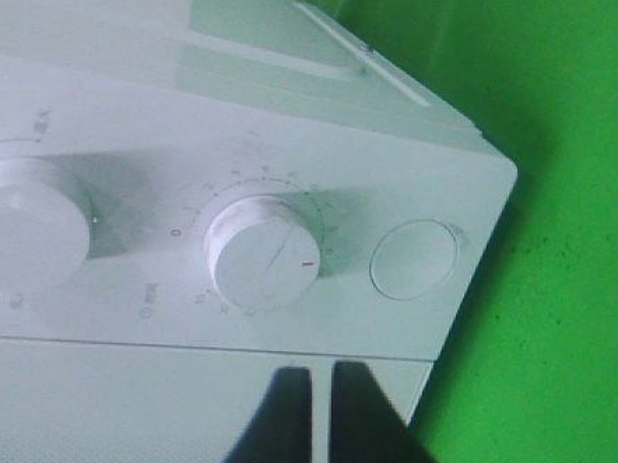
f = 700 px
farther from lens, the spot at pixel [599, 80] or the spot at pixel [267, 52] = The spot at pixel [267, 52]
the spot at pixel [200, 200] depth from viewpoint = 230 mm
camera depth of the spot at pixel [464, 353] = 298 mm
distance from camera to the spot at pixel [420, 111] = 289 mm
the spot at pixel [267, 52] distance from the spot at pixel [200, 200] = 105 mm
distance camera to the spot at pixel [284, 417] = 97 mm
